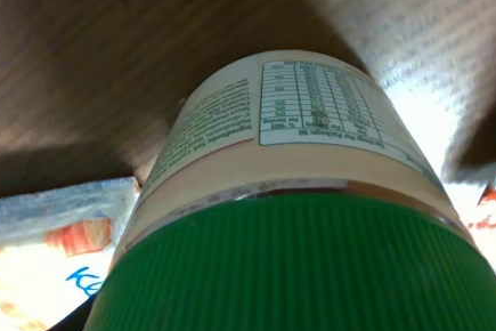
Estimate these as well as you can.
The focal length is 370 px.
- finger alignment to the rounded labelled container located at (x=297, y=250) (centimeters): 0.1 right, then 4.0 up
